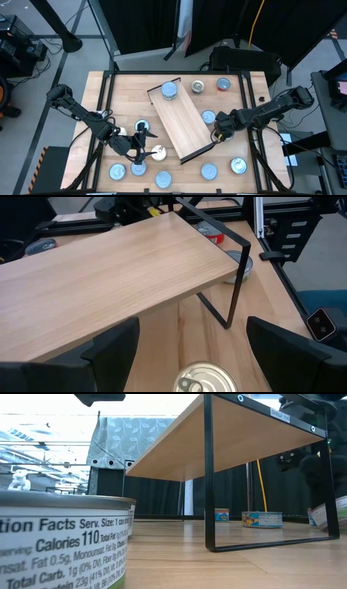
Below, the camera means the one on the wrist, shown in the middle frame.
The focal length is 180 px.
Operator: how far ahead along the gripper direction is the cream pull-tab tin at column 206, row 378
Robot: 85 millimetres.
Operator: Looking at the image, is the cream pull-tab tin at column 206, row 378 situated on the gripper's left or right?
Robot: Right.
